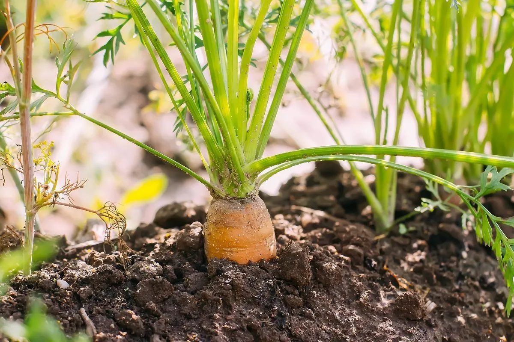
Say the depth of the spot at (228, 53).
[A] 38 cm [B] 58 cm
A
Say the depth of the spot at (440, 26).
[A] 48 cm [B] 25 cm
A
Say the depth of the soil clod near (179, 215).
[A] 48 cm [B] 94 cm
A
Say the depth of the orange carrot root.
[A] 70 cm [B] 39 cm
B
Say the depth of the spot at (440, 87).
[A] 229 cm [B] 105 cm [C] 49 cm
C
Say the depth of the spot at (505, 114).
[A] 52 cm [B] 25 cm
A
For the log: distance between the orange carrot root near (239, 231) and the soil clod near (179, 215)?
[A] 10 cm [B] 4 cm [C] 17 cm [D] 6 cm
A
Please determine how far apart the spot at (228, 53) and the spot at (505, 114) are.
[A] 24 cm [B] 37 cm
A
